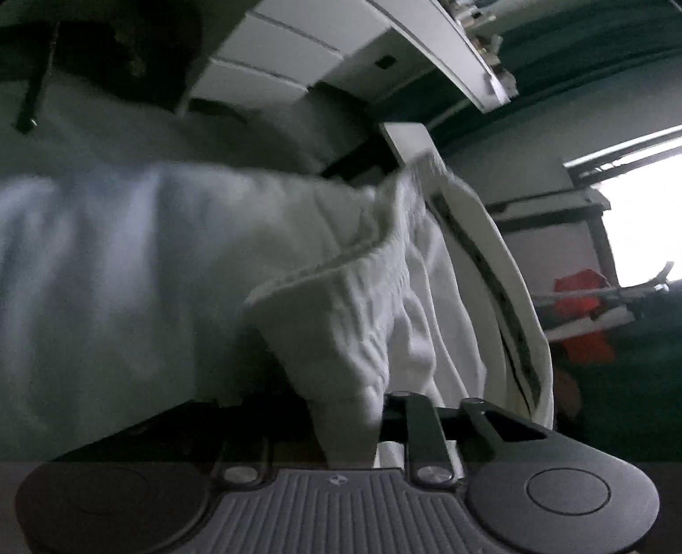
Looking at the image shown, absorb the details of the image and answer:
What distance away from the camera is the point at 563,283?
1.082 meters

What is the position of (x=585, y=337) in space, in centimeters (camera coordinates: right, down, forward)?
(92.3, 21.2, 98.6)

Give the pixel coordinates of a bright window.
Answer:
(646, 212)

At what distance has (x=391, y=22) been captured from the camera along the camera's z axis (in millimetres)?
759

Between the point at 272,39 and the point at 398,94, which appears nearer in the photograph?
the point at 272,39

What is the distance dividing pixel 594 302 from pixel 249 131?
137.0 centimetres

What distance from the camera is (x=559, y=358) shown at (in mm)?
1259

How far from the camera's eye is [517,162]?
1480 mm

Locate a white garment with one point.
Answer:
(345, 279)

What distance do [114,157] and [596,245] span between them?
195.4 centimetres

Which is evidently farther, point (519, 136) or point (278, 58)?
point (519, 136)

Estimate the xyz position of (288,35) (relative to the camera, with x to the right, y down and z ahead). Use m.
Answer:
(-0.143, -0.670, 0.729)

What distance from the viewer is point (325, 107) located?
1.511 metres

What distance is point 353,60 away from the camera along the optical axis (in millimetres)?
1372

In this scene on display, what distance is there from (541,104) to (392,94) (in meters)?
0.825

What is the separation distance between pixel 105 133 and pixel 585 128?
1.982 metres

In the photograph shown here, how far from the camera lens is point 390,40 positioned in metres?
1.277

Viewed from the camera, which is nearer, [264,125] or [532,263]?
[264,125]

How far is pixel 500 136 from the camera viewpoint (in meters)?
1.498
